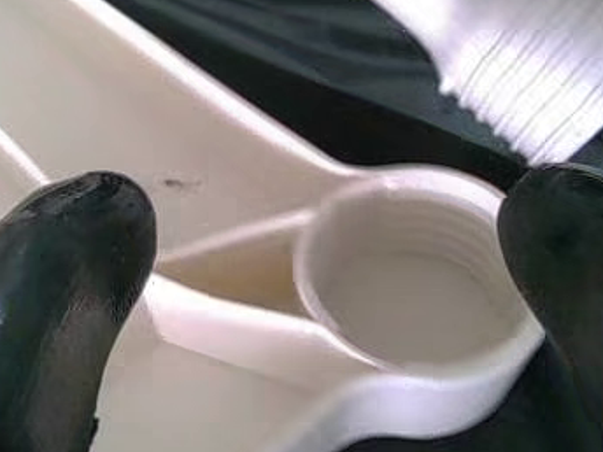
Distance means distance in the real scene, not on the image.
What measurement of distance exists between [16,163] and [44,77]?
0.114 feet

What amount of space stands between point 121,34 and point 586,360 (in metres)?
0.151

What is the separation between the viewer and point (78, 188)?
8.8 centimetres

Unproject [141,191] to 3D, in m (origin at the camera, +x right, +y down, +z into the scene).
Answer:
(-0.022, -0.005, 0.098)

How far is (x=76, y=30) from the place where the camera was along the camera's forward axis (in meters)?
0.198

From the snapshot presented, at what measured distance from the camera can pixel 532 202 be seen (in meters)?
0.096

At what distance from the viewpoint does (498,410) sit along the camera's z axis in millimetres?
152

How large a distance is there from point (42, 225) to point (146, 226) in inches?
0.89

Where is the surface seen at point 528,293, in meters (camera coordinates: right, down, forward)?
(0.030, 0.009, 0.097)

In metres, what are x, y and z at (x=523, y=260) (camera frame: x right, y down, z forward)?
(0.030, 0.005, 0.099)

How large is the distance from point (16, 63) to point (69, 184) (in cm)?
12.4

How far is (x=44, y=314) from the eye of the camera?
0.216 feet

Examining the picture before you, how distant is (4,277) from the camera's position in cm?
6.7

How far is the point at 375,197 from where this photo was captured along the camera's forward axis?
5.89 inches

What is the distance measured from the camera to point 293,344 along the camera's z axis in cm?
13.1

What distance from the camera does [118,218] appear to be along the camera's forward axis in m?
0.089

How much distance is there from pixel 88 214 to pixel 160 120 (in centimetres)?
10.5
